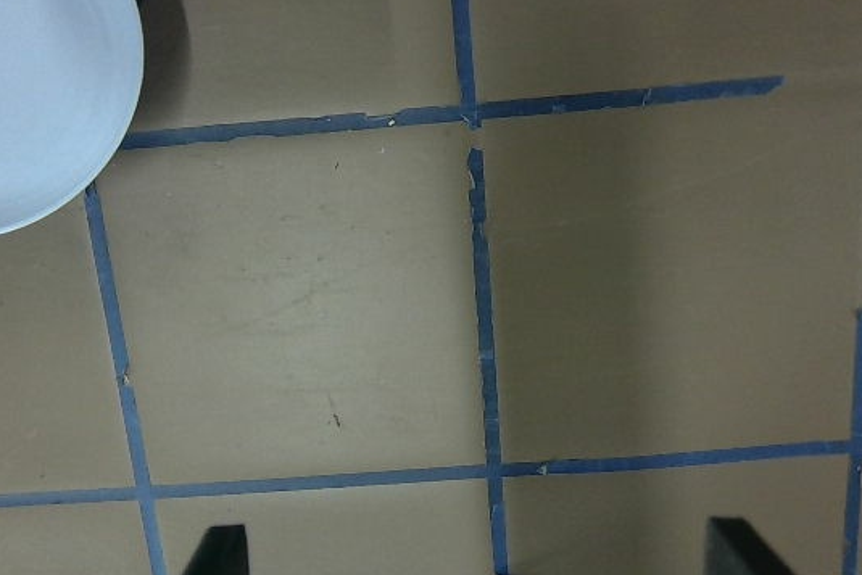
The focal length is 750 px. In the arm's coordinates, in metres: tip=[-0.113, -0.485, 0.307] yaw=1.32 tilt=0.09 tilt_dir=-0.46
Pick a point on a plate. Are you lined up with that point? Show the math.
Plate: at (18, 31)
Spot straight below the gripper: (444, 262)
Gap right in the picture ≈ -0.244 m
Gap up in the picture ≈ 0.143 m
Picture right, in the arm's axes = (cos(yaw), sin(yaw)) = (cos(1.32), sin(1.32)) = (0.248, 0.969)
Picture up, in the arm's axes = (-sin(yaw), cos(yaw)) = (-0.969, 0.248)
Move = gap right × picture right + gap up × picture up = -0.244 × (0.248, 0.969) + 0.143 × (-0.969, 0.248) = (-0.199, -0.201) m
Target = tip + move = (-0.113, -0.485) + (-0.199, -0.201) = (-0.312, -0.686) m
Length of the move = √((-0.199)² + (-0.201)²) = 0.283 m
Lined up (within 0.02 m)? 0.283 ≥ 0.02, so no
